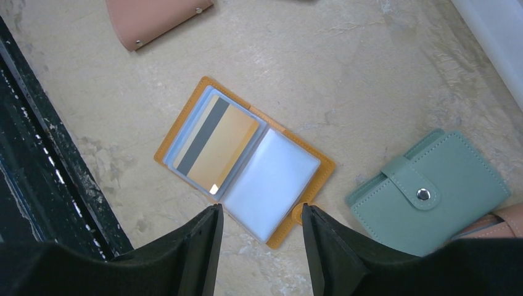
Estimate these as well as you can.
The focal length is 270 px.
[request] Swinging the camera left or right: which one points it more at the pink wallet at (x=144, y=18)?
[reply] left
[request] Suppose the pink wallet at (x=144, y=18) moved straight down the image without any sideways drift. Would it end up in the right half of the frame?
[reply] no
